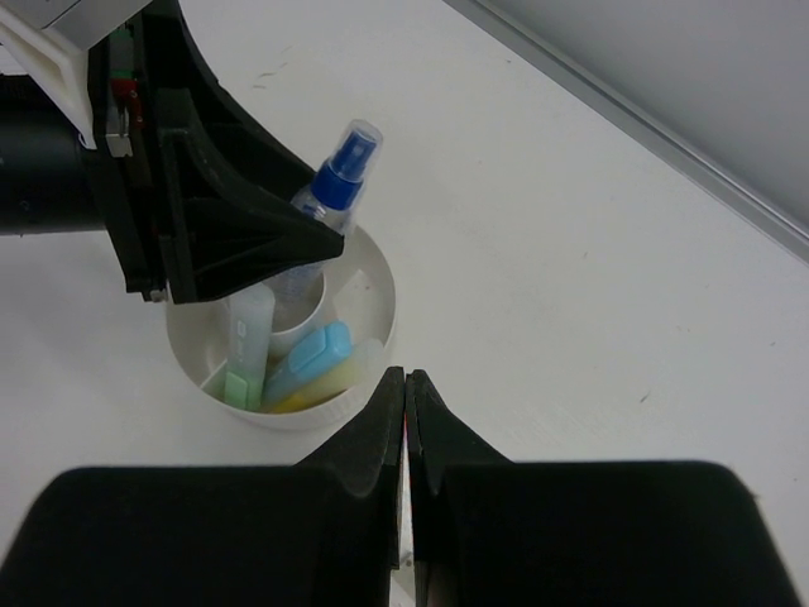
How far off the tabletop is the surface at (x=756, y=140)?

17 millimeters

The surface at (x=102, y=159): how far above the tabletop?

252 millimeters

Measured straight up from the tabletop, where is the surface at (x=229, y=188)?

226 millimeters

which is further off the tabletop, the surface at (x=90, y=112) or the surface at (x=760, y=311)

the surface at (x=90, y=112)

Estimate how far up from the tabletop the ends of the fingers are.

243 millimeters

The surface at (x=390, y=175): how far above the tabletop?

0 millimeters

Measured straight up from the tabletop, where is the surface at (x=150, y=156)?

240 millimeters

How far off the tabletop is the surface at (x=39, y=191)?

236 millimeters

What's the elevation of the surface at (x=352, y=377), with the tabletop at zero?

115 millimeters

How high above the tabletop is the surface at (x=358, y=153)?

196 millimeters

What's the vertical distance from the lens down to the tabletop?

389 millimeters

